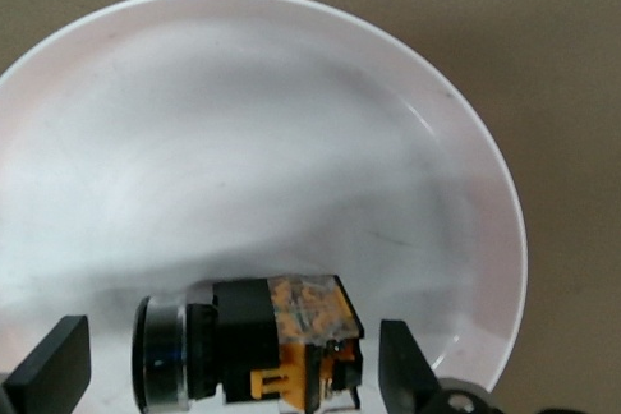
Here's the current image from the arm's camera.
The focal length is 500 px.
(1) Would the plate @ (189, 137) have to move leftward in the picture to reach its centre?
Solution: no
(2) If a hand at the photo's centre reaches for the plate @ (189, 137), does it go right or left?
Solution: left
